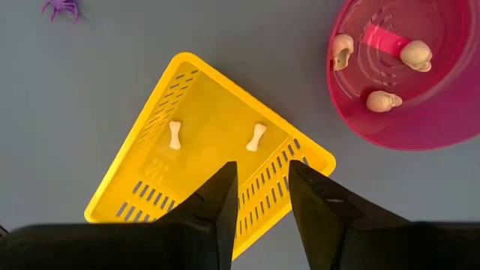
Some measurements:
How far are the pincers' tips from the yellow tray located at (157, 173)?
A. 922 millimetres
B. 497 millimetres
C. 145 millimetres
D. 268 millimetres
C. 145 millimetres
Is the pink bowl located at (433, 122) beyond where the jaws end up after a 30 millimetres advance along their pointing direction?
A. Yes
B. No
A. Yes
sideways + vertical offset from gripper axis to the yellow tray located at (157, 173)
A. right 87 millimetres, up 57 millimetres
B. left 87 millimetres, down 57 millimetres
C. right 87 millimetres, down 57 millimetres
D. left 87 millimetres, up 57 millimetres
B. left 87 millimetres, down 57 millimetres
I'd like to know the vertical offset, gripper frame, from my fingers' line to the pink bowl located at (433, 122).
up 6 millimetres
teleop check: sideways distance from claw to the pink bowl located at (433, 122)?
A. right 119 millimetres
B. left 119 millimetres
A. right 119 millimetres
